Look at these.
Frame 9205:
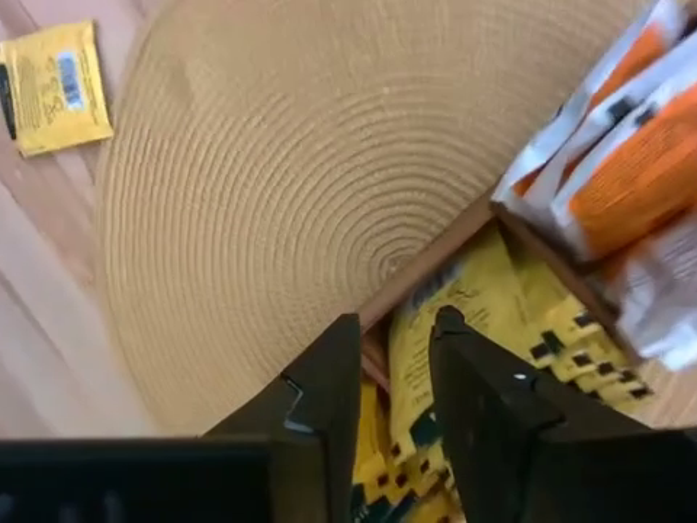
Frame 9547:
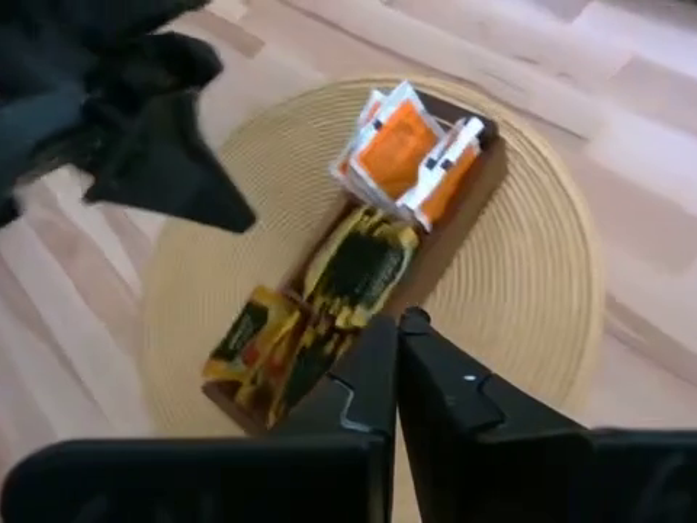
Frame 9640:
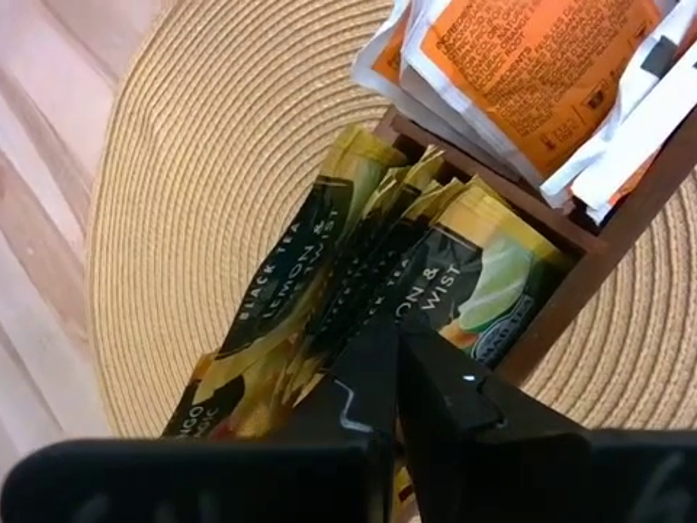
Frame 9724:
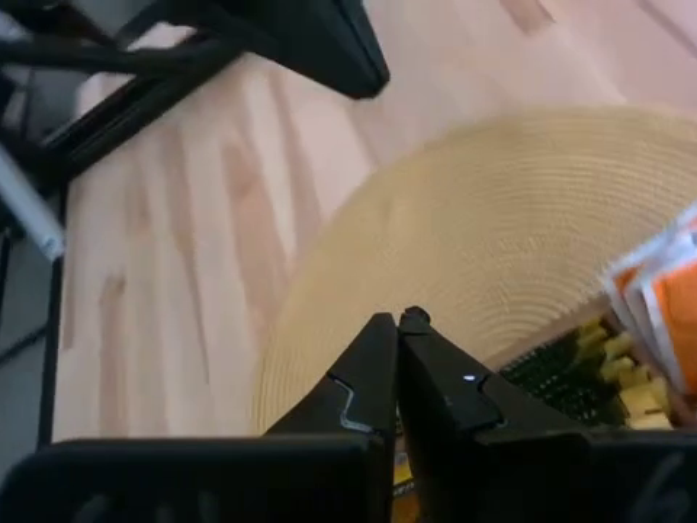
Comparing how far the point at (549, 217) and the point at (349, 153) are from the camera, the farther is the point at (349, 153).
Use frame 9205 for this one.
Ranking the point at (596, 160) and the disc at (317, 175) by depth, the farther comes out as the disc at (317, 175).
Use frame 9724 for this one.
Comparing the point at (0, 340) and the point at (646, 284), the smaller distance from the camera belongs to the point at (646, 284).
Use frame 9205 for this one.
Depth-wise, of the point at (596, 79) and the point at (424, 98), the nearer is the point at (596, 79).
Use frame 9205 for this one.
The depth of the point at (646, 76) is 117 millimeters.
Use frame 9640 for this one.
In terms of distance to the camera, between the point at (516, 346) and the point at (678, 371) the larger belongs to the point at (678, 371).
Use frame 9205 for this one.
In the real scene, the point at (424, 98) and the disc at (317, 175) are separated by 61 millimeters, point to point.
